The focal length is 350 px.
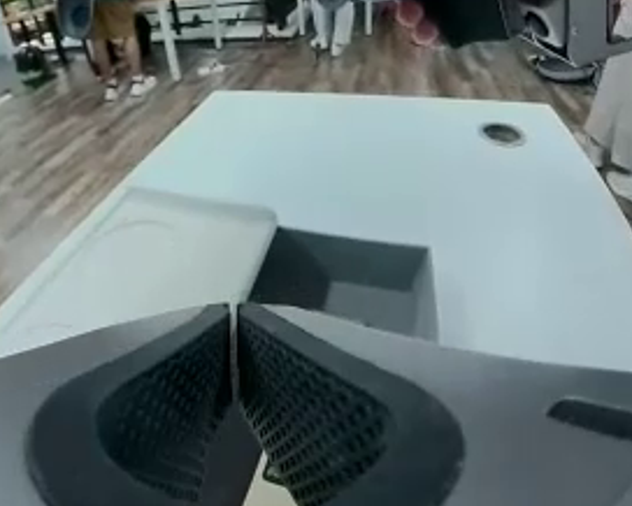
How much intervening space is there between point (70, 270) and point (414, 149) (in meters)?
0.401

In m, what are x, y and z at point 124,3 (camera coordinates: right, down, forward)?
(-1.369, -1.763, 1.854)

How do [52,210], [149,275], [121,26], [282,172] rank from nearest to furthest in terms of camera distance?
[149,275], [282,172], [52,210], [121,26]

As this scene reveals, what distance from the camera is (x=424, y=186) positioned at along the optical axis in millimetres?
394

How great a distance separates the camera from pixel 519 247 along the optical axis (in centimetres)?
33.2

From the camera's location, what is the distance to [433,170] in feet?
1.347

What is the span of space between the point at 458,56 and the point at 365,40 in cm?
91.1

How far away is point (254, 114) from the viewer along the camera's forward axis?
1.710ft

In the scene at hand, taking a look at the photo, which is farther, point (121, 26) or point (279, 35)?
point (279, 35)

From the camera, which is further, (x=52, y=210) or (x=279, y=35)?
(x=279, y=35)

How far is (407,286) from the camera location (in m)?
0.298

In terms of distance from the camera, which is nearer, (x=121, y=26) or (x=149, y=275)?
(x=149, y=275)

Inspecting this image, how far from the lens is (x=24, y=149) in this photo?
6.008 ft

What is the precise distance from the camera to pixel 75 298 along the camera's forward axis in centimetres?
21.3

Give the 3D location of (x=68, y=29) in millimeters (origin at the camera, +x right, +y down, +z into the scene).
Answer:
(-1722, -1487, 1716)

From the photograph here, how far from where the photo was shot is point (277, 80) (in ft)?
7.934

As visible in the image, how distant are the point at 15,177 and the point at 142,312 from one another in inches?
88.07

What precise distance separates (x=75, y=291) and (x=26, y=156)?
7.843 feet

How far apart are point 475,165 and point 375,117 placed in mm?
164

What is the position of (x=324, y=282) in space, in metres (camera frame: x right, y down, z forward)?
(0.007, 0.025, 0.313)

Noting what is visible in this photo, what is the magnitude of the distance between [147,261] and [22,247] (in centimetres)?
160.1

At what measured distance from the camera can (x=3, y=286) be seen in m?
1.157

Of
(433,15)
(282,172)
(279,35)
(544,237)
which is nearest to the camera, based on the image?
(433,15)
